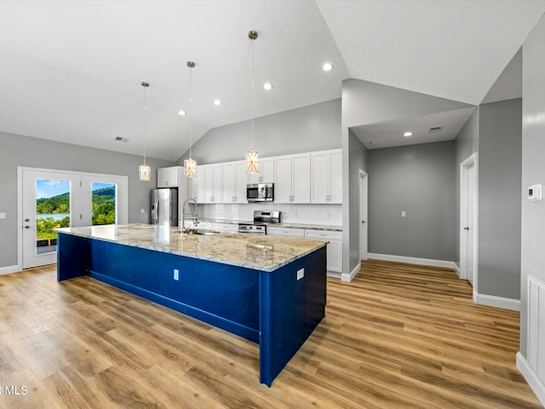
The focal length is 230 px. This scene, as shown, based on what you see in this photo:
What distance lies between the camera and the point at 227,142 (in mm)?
6162

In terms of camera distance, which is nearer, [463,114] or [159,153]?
[463,114]

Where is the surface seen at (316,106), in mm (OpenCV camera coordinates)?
(941, -2047, 4794)

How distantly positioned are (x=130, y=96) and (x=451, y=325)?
6.05 m

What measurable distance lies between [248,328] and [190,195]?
199 inches

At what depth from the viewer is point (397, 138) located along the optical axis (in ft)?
14.5

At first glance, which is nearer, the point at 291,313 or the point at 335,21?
the point at 291,313

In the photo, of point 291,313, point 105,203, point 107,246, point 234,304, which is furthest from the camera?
point 105,203

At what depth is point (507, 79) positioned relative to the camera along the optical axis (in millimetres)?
2332

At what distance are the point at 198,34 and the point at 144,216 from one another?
5.24 m

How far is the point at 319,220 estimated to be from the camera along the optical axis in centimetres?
476

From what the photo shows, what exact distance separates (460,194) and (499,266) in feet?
5.04

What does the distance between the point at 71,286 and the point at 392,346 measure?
459cm

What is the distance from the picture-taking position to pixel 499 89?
2.51 metres

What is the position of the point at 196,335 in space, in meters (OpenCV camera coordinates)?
(-0.75, 1.31, 2.34)

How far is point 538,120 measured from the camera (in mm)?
1544

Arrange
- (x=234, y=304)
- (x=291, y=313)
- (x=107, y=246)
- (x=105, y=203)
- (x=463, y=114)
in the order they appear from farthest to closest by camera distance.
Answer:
(x=105, y=203)
(x=107, y=246)
(x=463, y=114)
(x=234, y=304)
(x=291, y=313)

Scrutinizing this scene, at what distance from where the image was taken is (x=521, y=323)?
1781 millimetres

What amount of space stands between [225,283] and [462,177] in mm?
4156

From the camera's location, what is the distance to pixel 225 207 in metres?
6.22

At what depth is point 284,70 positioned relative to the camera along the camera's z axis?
3.75m

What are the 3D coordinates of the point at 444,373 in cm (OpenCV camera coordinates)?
(135, 132, 173)

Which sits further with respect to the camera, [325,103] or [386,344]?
[325,103]
